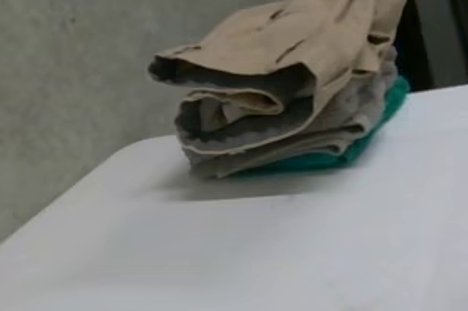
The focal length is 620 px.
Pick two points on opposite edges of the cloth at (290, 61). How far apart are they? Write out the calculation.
Physical span ~ 25.7 cm
Opposite edges: (179, 111), (399, 14)
Span in the image = sqrt((399 - 179)**2 + (111 - 14)**2) = 240 px
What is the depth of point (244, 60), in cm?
58.1
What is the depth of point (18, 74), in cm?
83.5
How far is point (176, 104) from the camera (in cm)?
112.4
